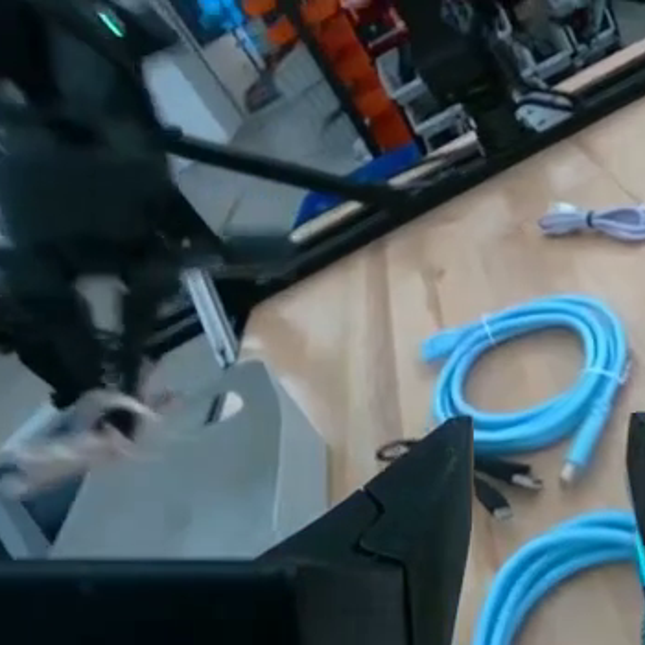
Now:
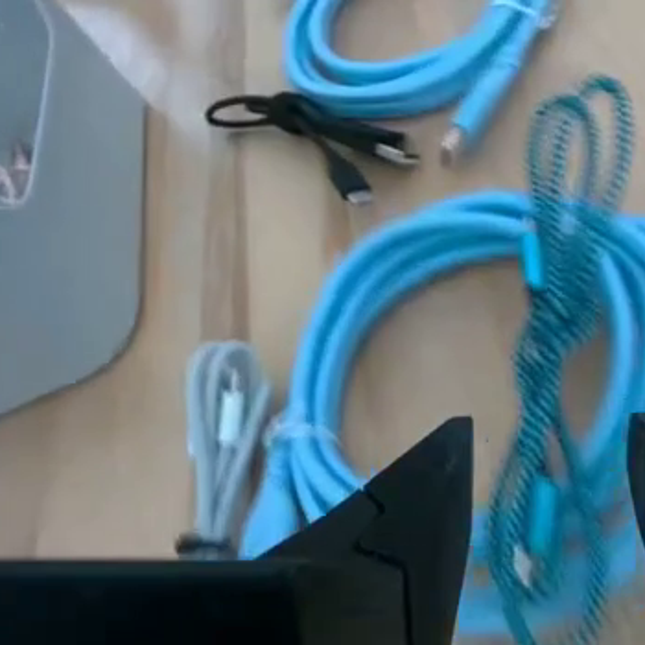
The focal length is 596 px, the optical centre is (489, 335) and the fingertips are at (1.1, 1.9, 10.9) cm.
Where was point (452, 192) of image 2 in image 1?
[571, 509]
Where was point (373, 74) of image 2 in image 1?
[502, 422]
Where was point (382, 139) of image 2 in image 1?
[515, 470]
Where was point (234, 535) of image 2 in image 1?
out of view
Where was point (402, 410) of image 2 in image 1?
out of view
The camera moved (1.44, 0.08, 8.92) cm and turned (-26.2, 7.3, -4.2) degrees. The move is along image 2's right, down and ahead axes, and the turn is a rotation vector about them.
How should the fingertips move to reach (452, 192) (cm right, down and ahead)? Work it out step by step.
Same point in image 1: (571, 509)
Lens distortion: small
Without the rotation = (571, 509) rotated by (26.2, -7.3, 4.2) degrees = (490, 233)
Parallax in y = 233 - 192 = 41 px
Pixels from centre = 233 - 335 = -102 px
Depth = (focal length · move down - pixels from centre · move ahead) / parallax = (596 · 0.08 - (-102) · 8.92) / 41 = (47.68 - (-909.84)) / 41 = 957.52 / 41 = 23.4 cm
Right of the camera = (x - centre x) · depth / focal length = (452 - 489) · 23.4 / 596 = -1.5 cm
Down from the camera = (y - centre y) · depth / focal length = (192 - 335) · 23.4 / 596 = -5.6 cm
Offset = (right, down, depth) - fingertips = (-1.5, -5.6, 23.4) - (1.1, 1.9, 10.9) = (-2.6, -7.5, 12.5) cm
Between the fingers? no
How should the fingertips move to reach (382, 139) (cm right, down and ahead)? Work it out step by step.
Same point in image 1: (515, 470)
Lens distortion: small
Without the rotation = (515, 470) rotated by (26.2, -7.3, 4.2) degrees = (438, 191)
Parallax in x = 438 - 382 = 56 px
Pixels from centre = 438 - 489 = -51 px
Depth = (focal length · move right - pixels from centre · move ahead) / parallax = (596 · 1.44 - (-51) · 8.92) / 56 = (858.24 - (-454.92)) / 56 = 1313.16 / 56 = 23.4 cm
Right of the camera = (x - centre x) · depth / focal length = (382 - 489) · 23.4 / 596 = -4.2 cm
Down from the camera = (y - centre y) · depth / focal length = (139 - 335) · 23.4 / 596 = -7.7 cm
Offset = (right, down, depth) - fingertips = (-4.2, -7.7, 23.4) - (1.1, 1.9, 10.9) = (-5.3, -9.6, 12.5) cm
Between the fingers? no
